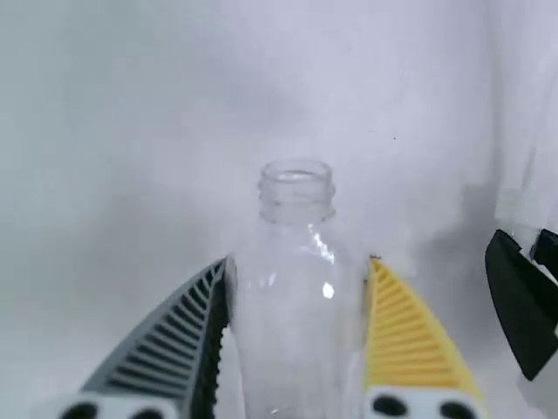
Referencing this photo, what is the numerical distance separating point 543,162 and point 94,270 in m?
0.236

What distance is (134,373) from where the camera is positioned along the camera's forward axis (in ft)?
0.271

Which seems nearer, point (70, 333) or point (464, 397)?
point (464, 397)

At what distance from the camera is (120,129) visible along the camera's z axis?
0.207 metres

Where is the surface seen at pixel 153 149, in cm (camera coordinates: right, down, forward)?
(-6.7, -3.1, 20.7)

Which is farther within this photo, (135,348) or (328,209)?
(328,209)

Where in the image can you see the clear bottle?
[296,296]

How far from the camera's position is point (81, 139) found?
0.210 m

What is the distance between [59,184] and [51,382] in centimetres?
11.3

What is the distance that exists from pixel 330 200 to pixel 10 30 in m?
0.192

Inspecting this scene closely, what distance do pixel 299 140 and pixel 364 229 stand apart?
2.22 inches

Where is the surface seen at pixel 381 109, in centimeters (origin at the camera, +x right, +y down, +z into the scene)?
(5.0, -4.9, 19.5)

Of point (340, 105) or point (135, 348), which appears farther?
point (340, 105)

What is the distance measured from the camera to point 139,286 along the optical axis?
214mm

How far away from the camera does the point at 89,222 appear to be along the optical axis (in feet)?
0.699

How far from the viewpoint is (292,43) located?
0.197m

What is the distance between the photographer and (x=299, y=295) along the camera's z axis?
0.131 metres

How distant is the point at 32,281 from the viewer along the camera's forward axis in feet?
0.720
